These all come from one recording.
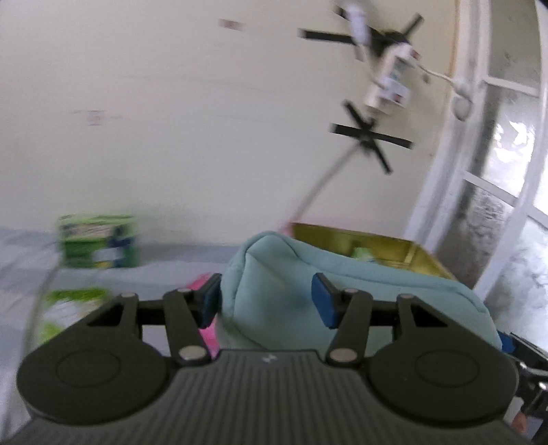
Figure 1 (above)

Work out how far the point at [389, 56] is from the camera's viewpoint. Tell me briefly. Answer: About 35.2 cm from the camera.
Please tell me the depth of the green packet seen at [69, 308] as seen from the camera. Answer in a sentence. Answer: Its depth is about 23.1 cm.
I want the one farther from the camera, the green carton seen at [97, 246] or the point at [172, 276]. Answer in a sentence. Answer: My answer is the point at [172, 276].
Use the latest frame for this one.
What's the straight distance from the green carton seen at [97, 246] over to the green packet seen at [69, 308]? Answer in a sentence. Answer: I'd say 10.1 cm.
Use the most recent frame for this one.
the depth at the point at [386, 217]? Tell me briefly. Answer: Looks like 57.2 cm.
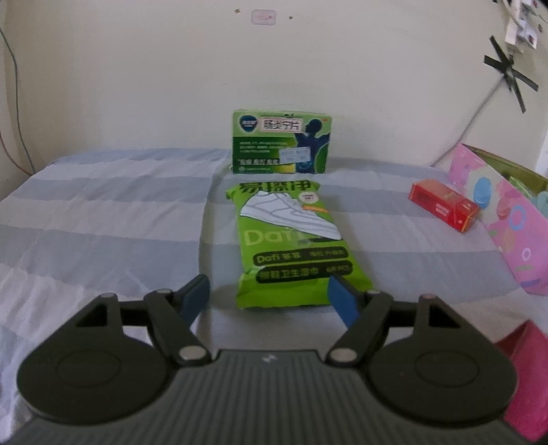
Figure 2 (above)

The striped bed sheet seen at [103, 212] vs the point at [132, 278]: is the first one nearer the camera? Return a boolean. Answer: False
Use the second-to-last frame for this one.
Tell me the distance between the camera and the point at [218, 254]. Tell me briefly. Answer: 44.7 cm.
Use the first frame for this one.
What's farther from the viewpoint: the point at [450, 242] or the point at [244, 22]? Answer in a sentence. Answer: It's the point at [450, 242].
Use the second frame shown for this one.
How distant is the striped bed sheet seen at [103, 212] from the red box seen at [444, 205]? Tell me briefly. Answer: About 40.4 cm apart.
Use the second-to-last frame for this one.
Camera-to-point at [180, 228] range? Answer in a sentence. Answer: The point at [180, 228] sits about 43.6 cm away.
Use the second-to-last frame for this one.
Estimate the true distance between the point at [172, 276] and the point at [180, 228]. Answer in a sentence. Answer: They're about 10.8 cm apart.
